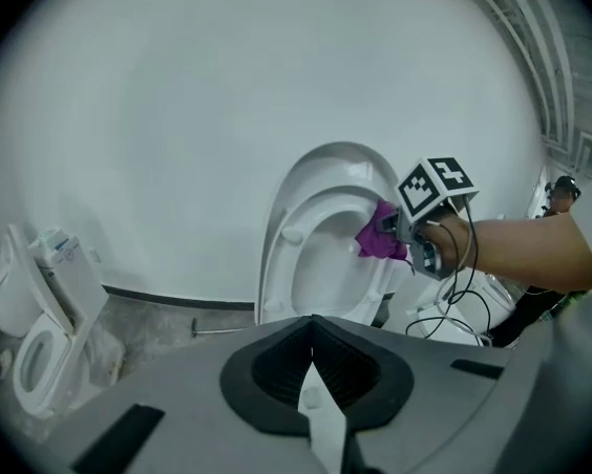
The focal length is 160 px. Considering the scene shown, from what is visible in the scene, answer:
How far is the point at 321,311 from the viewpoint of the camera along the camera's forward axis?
52.0 centimetres

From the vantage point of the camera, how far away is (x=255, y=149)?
0.555m

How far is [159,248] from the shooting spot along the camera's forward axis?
2.313 ft

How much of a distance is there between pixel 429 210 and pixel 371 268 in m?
0.366

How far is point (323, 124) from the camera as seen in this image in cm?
53.1

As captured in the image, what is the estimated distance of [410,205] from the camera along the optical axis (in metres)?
0.181

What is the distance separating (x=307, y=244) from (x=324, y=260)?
7.6 cm

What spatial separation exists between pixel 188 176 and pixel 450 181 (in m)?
0.778

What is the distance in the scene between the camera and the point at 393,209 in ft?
0.959

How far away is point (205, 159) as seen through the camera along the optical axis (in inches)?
21.46

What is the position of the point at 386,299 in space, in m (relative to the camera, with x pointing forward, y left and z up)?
(1.146, -0.744, -0.521)

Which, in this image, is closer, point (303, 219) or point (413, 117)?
point (303, 219)

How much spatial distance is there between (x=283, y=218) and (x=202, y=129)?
51.8 cm

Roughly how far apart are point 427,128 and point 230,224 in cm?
107.4

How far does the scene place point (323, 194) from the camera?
31.3cm

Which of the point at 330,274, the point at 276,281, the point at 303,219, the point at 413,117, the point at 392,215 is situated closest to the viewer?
the point at 392,215

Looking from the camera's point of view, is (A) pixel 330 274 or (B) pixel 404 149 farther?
(B) pixel 404 149

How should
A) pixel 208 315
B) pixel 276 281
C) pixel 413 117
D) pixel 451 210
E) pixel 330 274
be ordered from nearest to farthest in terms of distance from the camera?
pixel 451 210
pixel 276 281
pixel 330 274
pixel 413 117
pixel 208 315

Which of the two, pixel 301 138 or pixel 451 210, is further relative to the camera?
pixel 301 138

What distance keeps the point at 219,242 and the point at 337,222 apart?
0.588 metres

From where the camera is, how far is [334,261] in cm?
44.5

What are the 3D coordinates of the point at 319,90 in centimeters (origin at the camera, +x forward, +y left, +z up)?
(46.0, -7.8, 54.3)

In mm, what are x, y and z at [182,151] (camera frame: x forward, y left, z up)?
(511, 448, 331)
